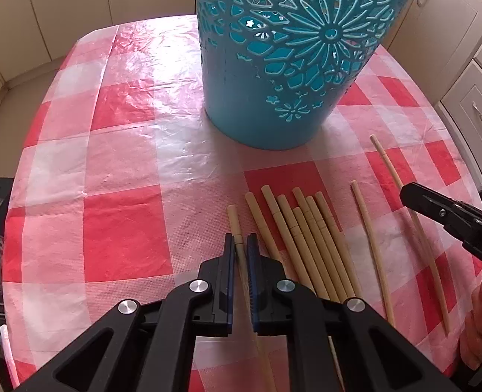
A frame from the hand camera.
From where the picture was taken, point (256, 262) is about ten centimetres away.
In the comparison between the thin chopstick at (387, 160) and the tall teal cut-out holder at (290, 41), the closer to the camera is the tall teal cut-out holder.
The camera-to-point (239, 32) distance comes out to eight centimetres.
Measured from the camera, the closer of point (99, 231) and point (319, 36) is point (319, 36).
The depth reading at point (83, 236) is twelve centimetres.
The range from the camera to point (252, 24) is eight centimetres.
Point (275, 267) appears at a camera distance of ten centimetres.
